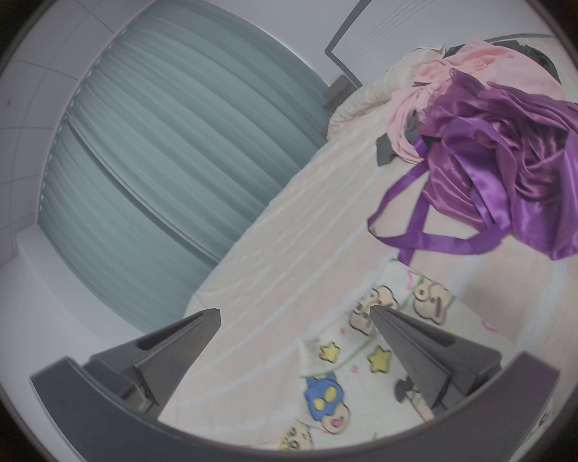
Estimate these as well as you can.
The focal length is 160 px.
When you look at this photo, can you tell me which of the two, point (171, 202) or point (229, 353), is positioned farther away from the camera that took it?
point (171, 202)
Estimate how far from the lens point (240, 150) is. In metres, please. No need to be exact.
approximately 1.13 metres
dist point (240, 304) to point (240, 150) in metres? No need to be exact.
approximately 1.09 metres
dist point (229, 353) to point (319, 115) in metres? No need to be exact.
approximately 1.56 metres
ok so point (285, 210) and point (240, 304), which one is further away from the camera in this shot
point (285, 210)
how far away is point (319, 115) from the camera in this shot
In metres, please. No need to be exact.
approximately 1.20 metres
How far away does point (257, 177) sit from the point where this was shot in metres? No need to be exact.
approximately 1.21 metres
